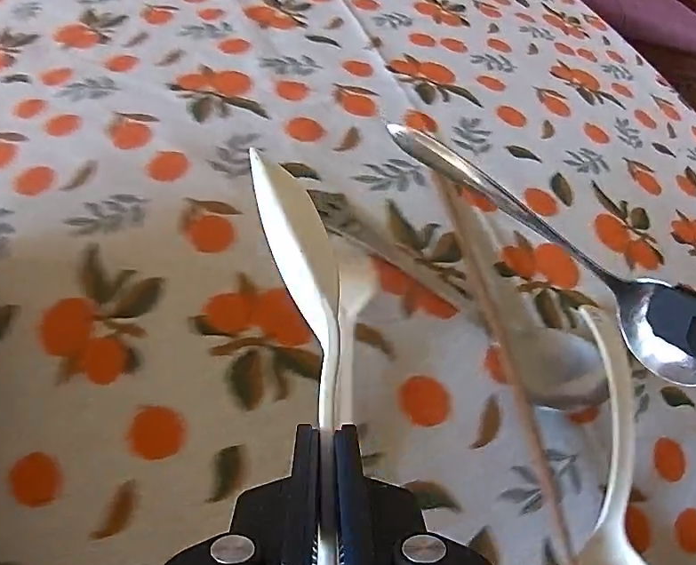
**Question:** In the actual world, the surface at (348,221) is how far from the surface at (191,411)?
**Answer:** About 0.11 m

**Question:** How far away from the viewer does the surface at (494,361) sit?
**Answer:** About 0.22 m

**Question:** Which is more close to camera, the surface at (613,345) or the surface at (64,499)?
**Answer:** The surface at (64,499)

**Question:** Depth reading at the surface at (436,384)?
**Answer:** About 0.21 m

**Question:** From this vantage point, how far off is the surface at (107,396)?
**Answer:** About 0.18 m

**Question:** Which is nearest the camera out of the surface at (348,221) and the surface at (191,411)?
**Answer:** The surface at (191,411)

